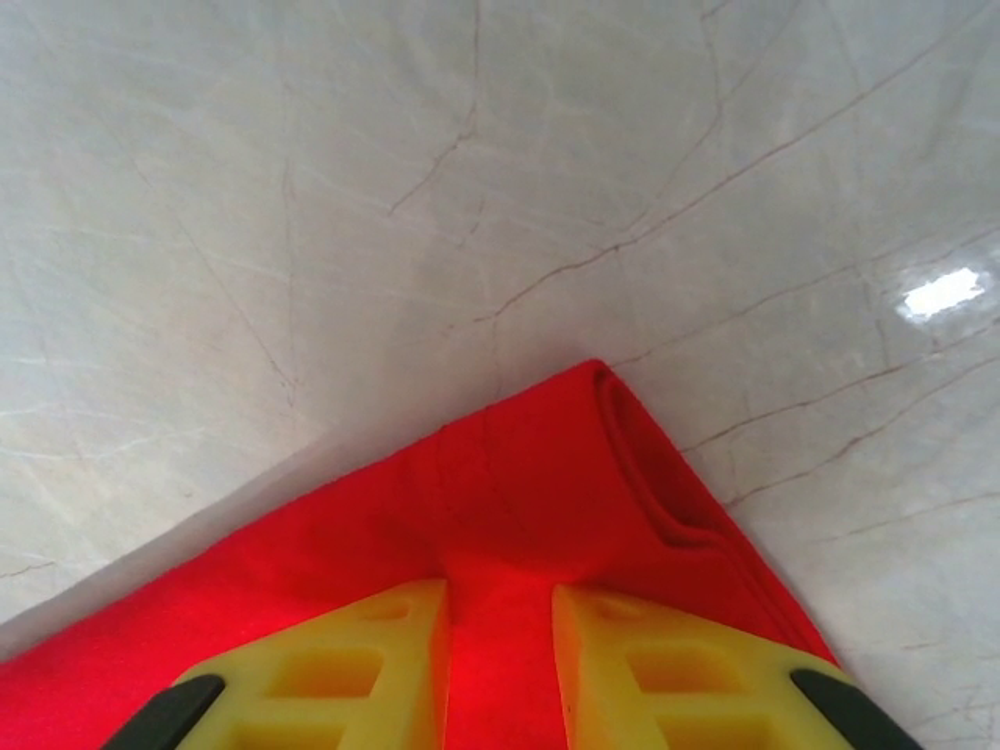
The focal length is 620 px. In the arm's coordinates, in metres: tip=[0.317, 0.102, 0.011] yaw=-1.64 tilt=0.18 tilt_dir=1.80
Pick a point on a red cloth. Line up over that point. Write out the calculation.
Red cloth: pixel (557, 485)
Where the gripper would land: (502, 608)
Gap right in the image ≈ 0.007 m
Gap up in the image ≈ 0.028 m
Image right, in the arm's axes = (cos(yaw), sin(yaw)) = (cos(-1.64), sin(-1.64)) = (-0.069, -0.998)
Image up, in the arm's axes = (-sin(yaw), cos(yaw)) = (0.998, -0.069)
Move = gap right × image right + gap up × image up = 0.007 × (-0.069, -0.998) + 0.028 × (0.998, -0.069) = (0.027, -0.009) m
Goal = tip + move = (0.317, 0.102) + (0.027, -0.009) = (0.344, 0.093) m
Length of the move = √(0.027² + (-0.009)²) = 0.028 m
Lined up already (within 0.02 m)? 0.028 ≥ 0.02, so no
